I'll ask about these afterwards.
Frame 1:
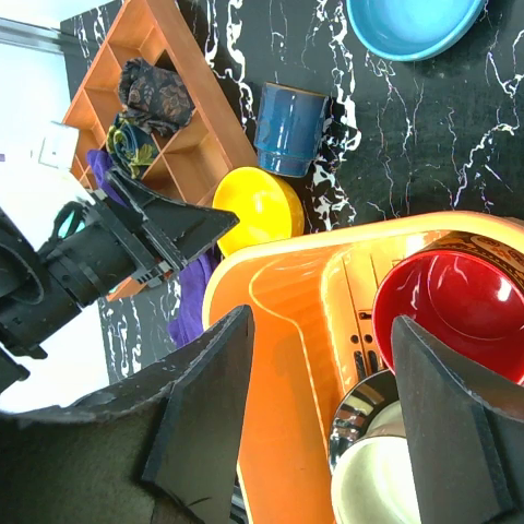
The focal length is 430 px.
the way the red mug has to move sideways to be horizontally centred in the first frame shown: left.
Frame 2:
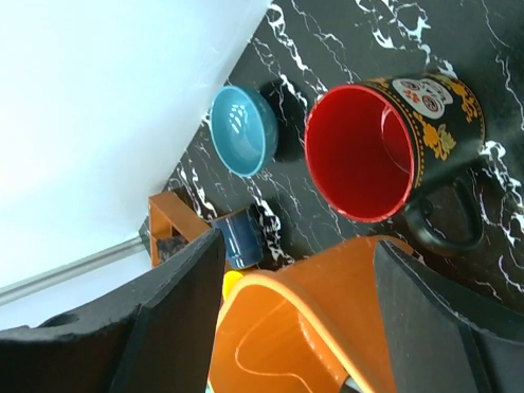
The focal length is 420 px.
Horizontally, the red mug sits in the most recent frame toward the right.
